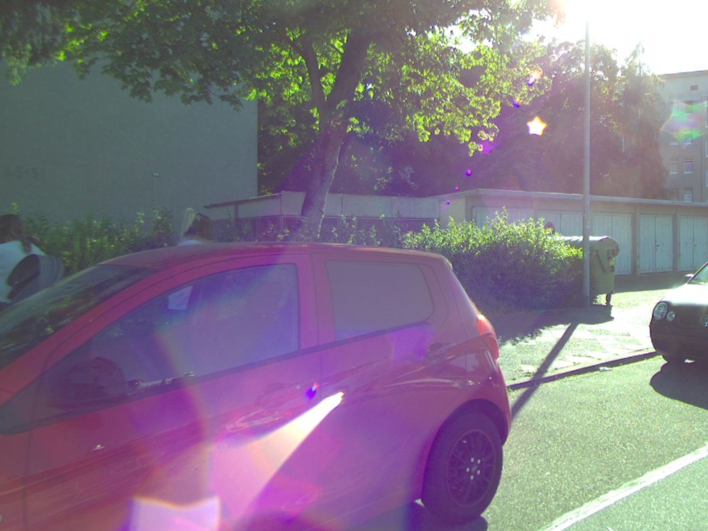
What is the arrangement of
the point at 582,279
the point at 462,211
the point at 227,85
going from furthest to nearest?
1. the point at 462,211
2. the point at 582,279
3. the point at 227,85

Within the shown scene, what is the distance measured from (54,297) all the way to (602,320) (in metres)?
8.91

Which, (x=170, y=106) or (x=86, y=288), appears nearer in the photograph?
(x=86, y=288)

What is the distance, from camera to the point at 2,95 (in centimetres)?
1626

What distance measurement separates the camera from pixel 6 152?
1647cm

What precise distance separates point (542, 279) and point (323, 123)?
5.18 metres

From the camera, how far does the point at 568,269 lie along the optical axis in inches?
438

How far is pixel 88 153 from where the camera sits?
728 inches

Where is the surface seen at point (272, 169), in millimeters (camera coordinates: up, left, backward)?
(5653, 4831, -35759)

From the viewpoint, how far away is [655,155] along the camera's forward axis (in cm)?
4697

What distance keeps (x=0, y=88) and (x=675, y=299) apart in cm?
1700

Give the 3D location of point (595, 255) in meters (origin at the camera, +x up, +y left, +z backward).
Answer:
(0.20, -5.05, -11.67)

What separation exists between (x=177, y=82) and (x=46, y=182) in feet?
40.0

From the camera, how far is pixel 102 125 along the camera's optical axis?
742 inches

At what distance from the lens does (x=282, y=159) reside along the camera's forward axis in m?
30.6

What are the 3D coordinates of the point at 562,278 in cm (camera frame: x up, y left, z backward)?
(-25, -409, -1105)

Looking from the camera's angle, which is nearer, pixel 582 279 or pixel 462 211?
pixel 582 279

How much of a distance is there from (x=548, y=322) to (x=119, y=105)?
51.5ft

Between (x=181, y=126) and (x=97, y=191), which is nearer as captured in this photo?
(x=97, y=191)

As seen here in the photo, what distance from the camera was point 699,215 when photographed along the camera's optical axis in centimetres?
2323

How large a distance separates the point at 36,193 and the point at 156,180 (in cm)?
420

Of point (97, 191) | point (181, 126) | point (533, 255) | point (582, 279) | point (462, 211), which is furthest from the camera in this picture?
point (181, 126)

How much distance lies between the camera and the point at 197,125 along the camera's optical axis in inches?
876
